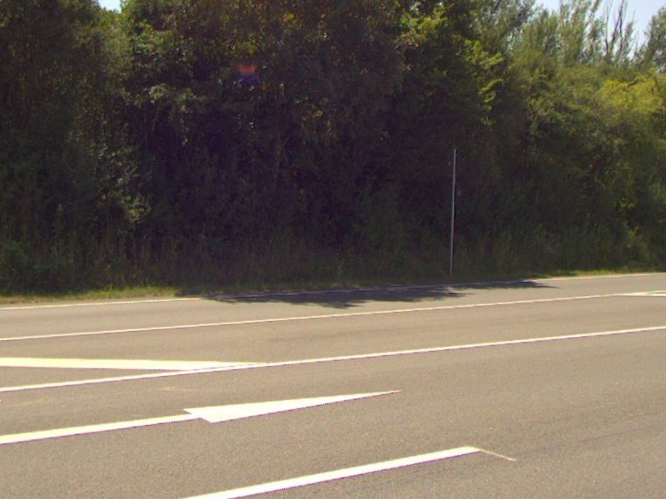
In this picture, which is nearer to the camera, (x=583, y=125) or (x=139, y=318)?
(x=139, y=318)

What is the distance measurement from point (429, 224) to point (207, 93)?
9307 millimetres

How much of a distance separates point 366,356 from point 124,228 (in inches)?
456

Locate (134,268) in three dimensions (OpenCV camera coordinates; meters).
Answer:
(-4.50, 0.40, 18.21)

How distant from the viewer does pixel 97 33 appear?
61.2 ft

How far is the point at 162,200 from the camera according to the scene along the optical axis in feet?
62.3

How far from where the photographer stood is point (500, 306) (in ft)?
45.5

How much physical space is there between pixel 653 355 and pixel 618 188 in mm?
26340

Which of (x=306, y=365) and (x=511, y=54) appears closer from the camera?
(x=306, y=365)

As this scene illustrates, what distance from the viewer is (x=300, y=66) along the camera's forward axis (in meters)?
18.1

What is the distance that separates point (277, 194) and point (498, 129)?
32.2 feet

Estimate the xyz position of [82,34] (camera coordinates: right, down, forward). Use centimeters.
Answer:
(-577, -474, 1824)

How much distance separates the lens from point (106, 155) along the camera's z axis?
19148 mm

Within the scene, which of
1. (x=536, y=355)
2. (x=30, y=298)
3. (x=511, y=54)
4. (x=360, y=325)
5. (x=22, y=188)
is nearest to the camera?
(x=536, y=355)

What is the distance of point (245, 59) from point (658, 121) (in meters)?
20.3

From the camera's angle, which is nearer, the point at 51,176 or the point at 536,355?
the point at 536,355

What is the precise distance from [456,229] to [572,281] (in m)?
7.18

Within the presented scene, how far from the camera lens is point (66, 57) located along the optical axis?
60.8ft

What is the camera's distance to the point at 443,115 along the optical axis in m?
25.5

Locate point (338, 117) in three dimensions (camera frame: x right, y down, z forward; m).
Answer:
(0.12, -3.66, 23.64)

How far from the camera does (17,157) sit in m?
17.1

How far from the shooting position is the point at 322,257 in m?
22.0

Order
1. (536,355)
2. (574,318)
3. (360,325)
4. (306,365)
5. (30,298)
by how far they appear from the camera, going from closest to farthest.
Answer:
(306,365)
(536,355)
(360,325)
(574,318)
(30,298)
